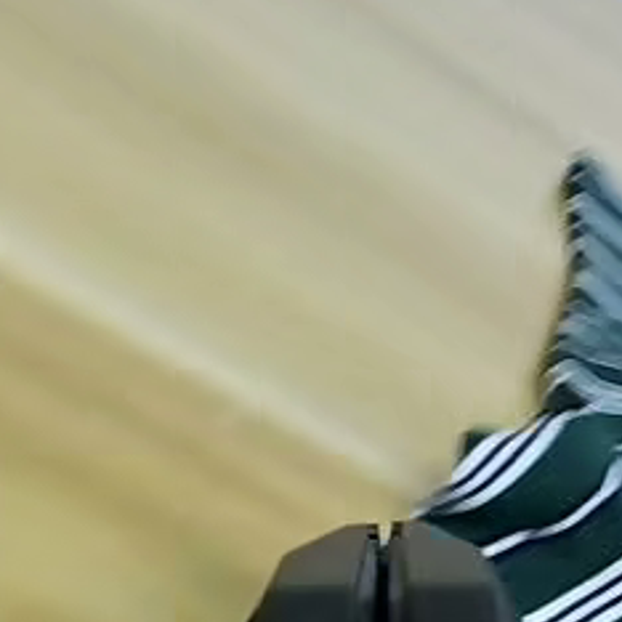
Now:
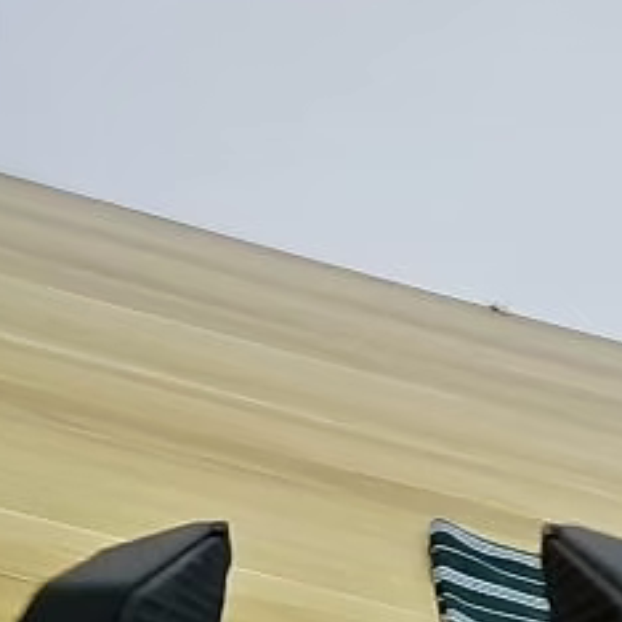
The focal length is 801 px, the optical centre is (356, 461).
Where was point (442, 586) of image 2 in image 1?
[575, 215]
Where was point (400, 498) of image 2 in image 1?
[533, 128]
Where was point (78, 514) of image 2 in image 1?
out of view
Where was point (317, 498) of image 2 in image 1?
[444, 88]
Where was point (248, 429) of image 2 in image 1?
out of view
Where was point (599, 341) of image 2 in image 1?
out of view
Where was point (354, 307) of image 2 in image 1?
out of view
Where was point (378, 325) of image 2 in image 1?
out of view
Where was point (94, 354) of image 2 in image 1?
out of view
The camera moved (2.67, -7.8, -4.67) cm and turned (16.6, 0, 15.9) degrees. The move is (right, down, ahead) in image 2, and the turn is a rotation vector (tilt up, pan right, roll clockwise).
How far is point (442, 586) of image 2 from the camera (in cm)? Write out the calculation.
In image 1: (575, 215)
Lens distortion: small
With the camera's turn undone = (575, 215) rotated by (-16.6, 0, -15.9) degrees = (523, 404)
Shift in y = 404 - 586 = -182 px
Pixels from centre = 404 - 461 = -57 px
Depth = (focal length * move down - pixels from centre * move ahead) / shift = (801 * (-7.8) - (-57) * (-4.67)) / (-182) = (-6247.8 - 266.19) / (-182) = -6513.99 / (-182) = 35.8 cm
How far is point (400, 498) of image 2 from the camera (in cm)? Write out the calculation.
In image 1: (533, 128)
Lens distortion: small
With the camera's turn undone = (533, 128) rotated by (-16.6, 0, -15.9) degrees = (459, 343)
Shift in y = 343 - 498 = -155 px
Pixels from centre = 343 - 461 = -118 px
Depth = (focal length * move down - pixels from centre * move ahead) / shift = (801 * (-7.8) - (-118) * (-4.67)) / (-155) = (-6247.8 - 551.06) / (-155) = -6798.86 / (-155) = 43.9 cm
